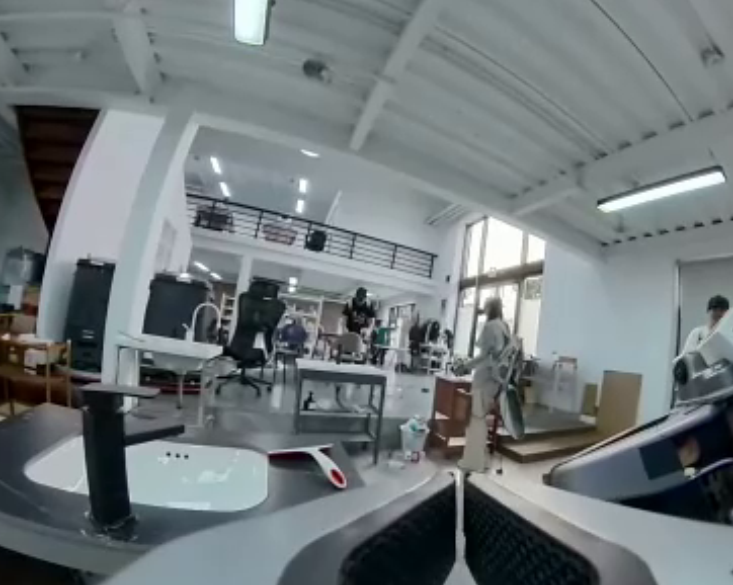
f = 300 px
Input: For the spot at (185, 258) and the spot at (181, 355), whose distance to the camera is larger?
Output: The spot at (185, 258).
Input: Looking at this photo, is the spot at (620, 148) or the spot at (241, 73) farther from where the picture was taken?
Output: The spot at (241, 73).
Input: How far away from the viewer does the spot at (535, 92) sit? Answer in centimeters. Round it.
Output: 172 cm.
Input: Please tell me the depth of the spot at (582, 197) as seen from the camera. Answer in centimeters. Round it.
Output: 271 cm.
